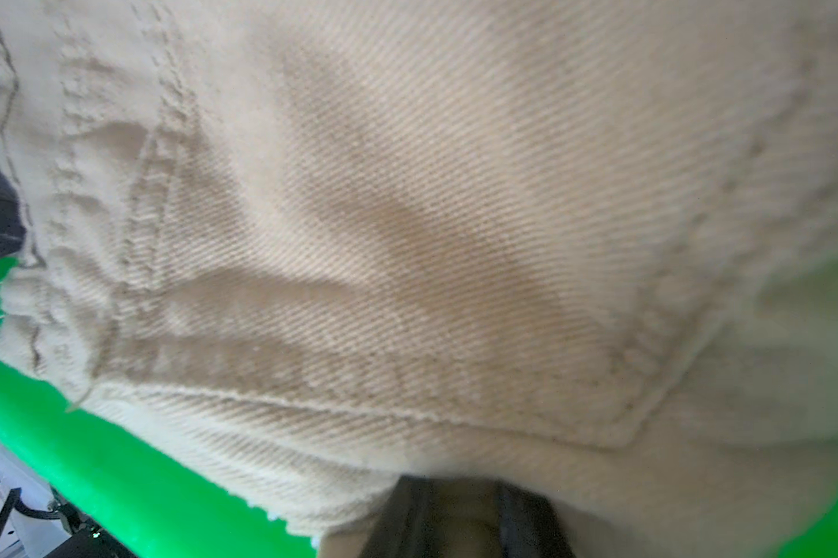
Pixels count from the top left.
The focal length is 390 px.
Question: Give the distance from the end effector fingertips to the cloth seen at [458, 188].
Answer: About 6.6 centimetres.

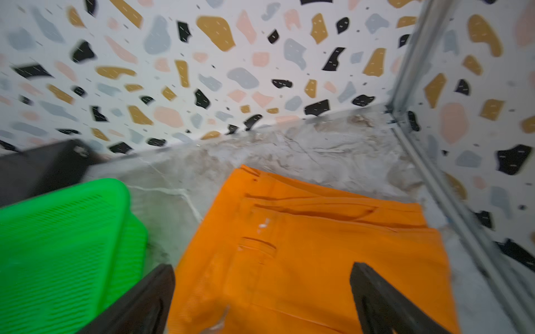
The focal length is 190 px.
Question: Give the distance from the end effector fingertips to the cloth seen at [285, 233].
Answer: About 16.6 centimetres.

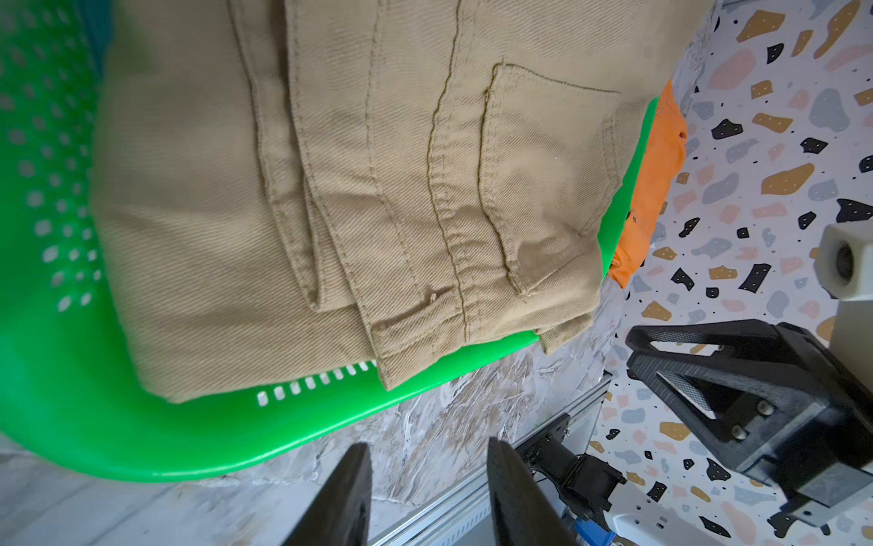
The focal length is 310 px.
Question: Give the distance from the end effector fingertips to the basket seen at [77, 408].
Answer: About 10.6 centimetres.

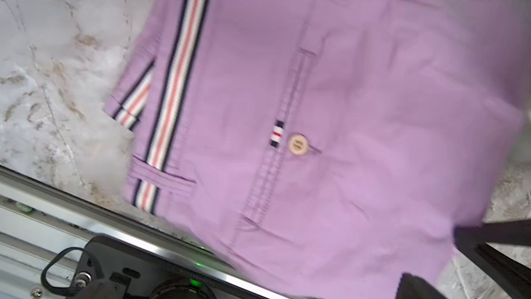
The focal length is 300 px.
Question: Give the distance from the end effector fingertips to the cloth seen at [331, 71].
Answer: About 17.1 centimetres.

